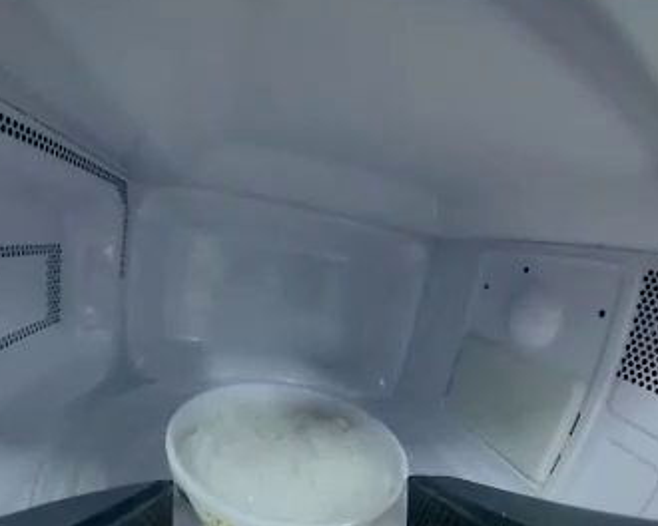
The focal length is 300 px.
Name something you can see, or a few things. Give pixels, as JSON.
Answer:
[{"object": "bowl", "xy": [288, 459]}]

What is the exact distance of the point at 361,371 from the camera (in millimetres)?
270

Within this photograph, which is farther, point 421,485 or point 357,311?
point 357,311

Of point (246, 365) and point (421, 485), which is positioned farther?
point (246, 365)

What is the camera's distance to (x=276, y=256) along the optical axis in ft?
0.808

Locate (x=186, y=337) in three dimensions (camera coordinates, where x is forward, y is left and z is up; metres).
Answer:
(0.226, 0.118, -0.059)

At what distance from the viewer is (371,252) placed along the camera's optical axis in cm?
26.4

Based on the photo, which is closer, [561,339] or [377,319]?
[561,339]

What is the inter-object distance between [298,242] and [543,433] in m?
0.217

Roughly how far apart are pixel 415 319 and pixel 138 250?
0.821 ft

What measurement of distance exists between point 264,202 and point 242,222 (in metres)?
0.023

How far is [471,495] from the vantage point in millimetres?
58

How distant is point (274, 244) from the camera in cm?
24.5

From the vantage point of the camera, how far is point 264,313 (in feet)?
0.808

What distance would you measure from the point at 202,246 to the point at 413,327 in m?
0.203

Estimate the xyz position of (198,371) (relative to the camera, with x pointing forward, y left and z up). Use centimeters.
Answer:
(22.4, 10.9, -8.8)

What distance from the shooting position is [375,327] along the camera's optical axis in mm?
272

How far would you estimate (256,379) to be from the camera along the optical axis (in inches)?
9.43
